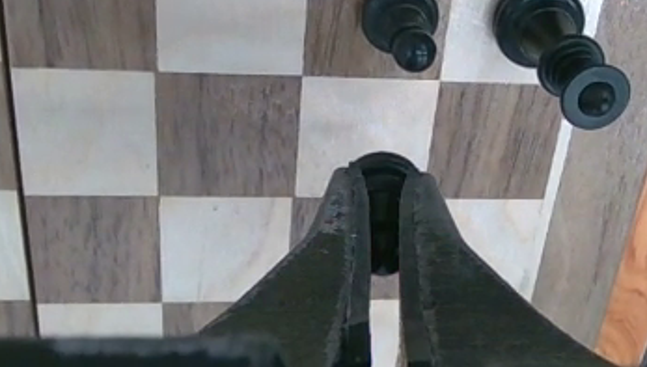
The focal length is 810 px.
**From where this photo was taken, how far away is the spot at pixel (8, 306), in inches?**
It's about 7.8 inches away.

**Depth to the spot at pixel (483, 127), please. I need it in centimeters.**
Maybe 18.0 centimeters.

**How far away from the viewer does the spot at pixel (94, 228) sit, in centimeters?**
Somewhere near 18.8 centimeters.

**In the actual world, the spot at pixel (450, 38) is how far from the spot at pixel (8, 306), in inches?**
Estimated: 4.7 inches.

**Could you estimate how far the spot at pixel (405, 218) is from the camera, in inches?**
Somewhere near 4.6 inches.

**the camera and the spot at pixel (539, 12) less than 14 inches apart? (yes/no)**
yes

